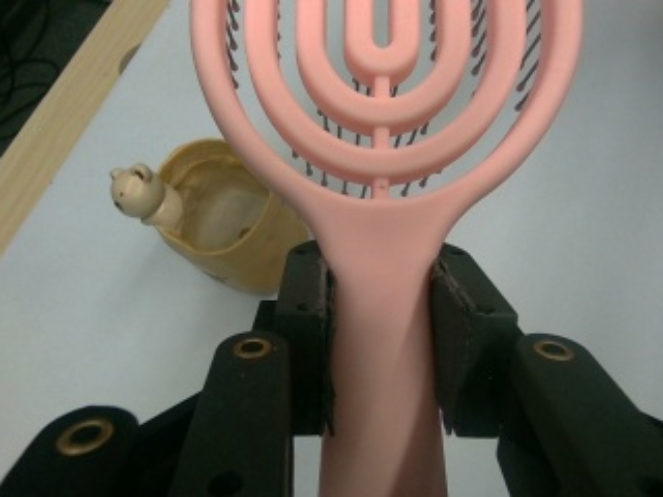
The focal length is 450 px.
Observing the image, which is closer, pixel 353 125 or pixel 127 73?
pixel 353 125

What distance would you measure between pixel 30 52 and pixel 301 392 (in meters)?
1.938

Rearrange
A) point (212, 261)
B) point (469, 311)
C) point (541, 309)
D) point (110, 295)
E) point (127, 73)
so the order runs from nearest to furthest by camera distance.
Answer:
point (469, 311) → point (212, 261) → point (541, 309) → point (110, 295) → point (127, 73)

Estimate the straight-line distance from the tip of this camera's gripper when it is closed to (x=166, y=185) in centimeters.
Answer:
16.9

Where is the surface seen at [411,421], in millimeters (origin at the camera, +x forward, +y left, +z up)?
(74, -13, -29)

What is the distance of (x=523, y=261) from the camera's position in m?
0.274

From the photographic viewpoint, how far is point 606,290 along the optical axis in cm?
25.9

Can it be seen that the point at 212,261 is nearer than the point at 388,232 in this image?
No

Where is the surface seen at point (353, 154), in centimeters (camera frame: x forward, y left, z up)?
(7.8, -0.4, 1.6)

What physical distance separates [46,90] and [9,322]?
56.79 inches

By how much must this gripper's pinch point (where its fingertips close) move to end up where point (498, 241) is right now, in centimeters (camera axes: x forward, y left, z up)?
(16.8, -9.4, 1.2)

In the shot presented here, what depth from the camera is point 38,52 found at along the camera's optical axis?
5.059ft

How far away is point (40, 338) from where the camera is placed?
0.322 meters

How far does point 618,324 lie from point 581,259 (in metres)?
0.041

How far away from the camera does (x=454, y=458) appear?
244 mm

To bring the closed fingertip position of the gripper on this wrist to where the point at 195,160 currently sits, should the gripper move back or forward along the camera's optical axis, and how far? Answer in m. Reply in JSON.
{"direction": "forward", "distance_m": 0.154}

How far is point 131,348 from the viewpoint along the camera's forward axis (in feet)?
1.000

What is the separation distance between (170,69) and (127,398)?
10.85 inches

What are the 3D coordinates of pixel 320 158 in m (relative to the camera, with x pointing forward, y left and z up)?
(0.078, 0.002, 0.016)

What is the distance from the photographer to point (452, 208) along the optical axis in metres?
0.079

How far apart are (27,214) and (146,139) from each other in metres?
0.132

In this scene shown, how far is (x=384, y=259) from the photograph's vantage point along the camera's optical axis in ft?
0.256

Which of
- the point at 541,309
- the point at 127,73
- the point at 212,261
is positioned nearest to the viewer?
the point at 212,261

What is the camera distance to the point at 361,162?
3.07 inches

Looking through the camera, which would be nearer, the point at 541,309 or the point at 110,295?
the point at 541,309

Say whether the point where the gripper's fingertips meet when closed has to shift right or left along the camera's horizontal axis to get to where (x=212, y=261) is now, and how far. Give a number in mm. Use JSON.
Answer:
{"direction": "left", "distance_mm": 74}

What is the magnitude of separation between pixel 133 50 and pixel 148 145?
146mm
